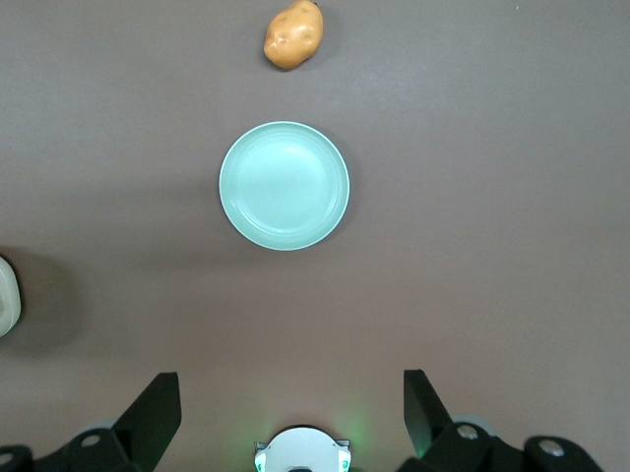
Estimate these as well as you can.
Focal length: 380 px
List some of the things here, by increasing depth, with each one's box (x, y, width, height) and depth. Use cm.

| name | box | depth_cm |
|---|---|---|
| yellow potato | [264, 0, 60, 69] | 49.5 |
| turquoise plate | [220, 122, 129, 129] | 59.3 |
| white plastic object | [0, 258, 21, 78] | 60.4 |

